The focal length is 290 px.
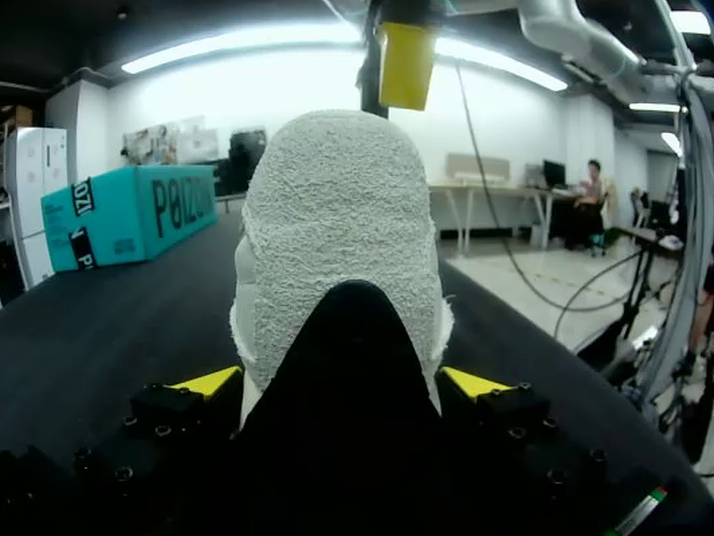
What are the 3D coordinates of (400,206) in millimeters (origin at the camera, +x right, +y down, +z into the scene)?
(14, -20, 89)

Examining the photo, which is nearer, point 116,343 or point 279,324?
point 279,324

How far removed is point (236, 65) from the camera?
7.892ft

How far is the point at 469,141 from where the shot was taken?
3223mm

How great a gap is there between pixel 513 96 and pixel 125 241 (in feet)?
14.971

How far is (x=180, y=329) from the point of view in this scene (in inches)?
7.35

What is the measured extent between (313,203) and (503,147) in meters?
4.191

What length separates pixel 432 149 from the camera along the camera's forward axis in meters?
3.173

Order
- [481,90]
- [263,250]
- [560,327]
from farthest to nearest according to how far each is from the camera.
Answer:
[481,90], [560,327], [263,250]

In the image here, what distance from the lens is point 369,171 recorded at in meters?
0.087

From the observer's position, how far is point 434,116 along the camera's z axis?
3045 mm

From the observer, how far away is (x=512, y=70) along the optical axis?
9.054ft

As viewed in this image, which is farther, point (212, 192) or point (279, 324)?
point (212, 192)

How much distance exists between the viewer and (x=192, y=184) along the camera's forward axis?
55.2 centimetres

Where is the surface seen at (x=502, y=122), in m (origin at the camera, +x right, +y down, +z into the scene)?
(2.062, -2.007, 3.214)

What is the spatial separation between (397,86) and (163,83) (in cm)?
382.7

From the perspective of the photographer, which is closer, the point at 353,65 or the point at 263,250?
the point at 263,250

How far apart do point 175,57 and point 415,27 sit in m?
3.536

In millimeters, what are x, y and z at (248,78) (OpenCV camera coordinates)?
(-1179, -2125, 2489)

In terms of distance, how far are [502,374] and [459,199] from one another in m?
3.359

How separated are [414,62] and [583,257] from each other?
4022 mm

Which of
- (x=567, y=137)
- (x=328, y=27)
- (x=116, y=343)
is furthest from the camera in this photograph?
(x=567, y=137)

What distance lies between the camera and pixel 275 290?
0.280 feet
